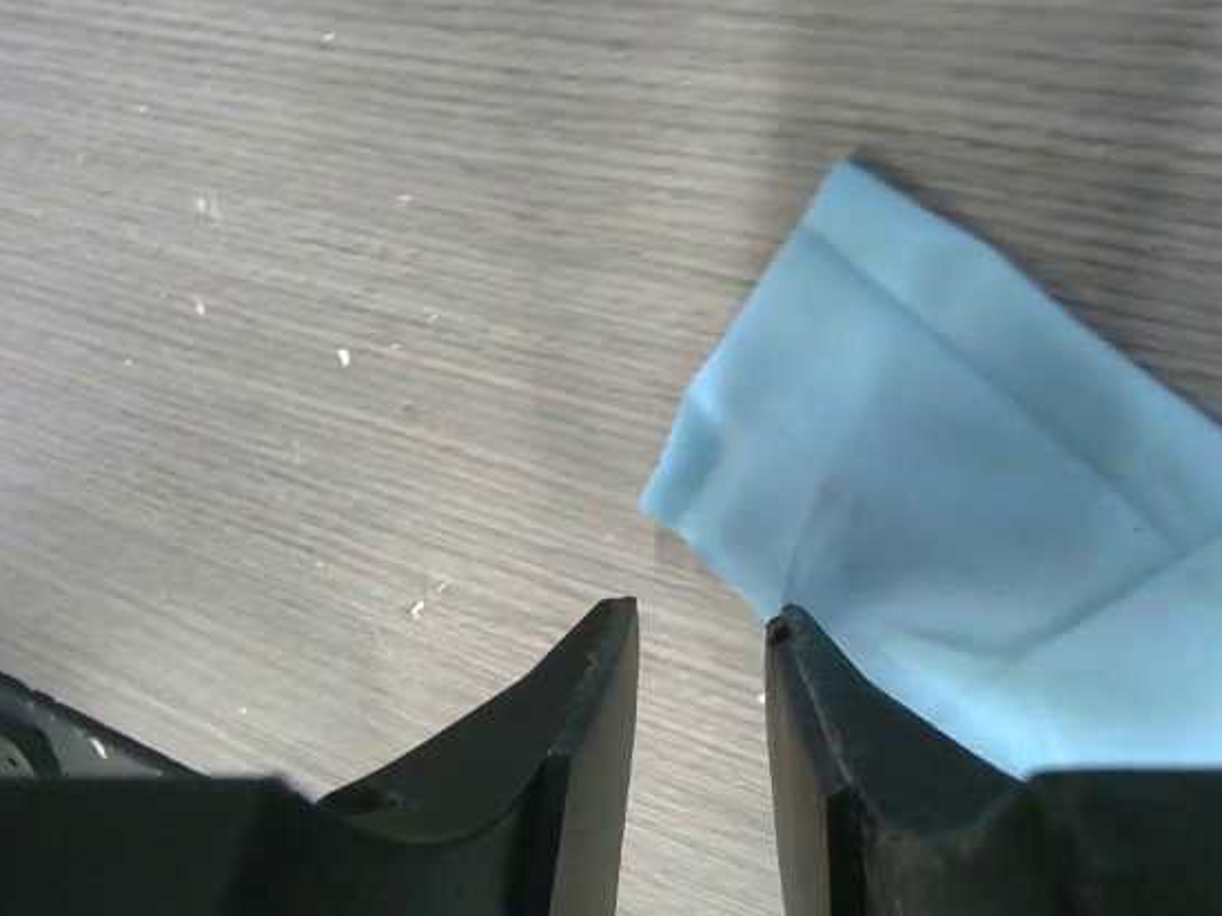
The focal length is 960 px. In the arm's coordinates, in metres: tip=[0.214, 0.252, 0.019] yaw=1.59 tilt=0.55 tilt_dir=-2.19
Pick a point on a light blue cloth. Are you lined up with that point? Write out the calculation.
Light blue cloth: at (1087, 582)
Where the gripper would land: (725, 581)
Error right in the picture ≈ 0.053 m
Error up in the picture ≈ 0.020 m
Picture right, in the arm's axes = (cos(yaw), sin(yaw)) = (cos(1.59), sin(1.59)) = (-0.019, 1.000)
Picture up, in the arm's axes = (-sin(yaw), cos(yaw)) = (-1.000, -0.019)
Move = error right × picture right + error up × picture up = 0.053 × (-0.019, 1.000) + 0.020 × (-1.000, -0.019) = (-0.021, 0.053) m
Goal = tip + move = (0.214, 0.252) + (-0.021, 0.053) = (0.193, 0.305) m
Length of the move = √((-0.021)² + 0.053²) = 0.057 m
Lined up (within 0.02 m)? 0.057 ≥ 0.02, so no
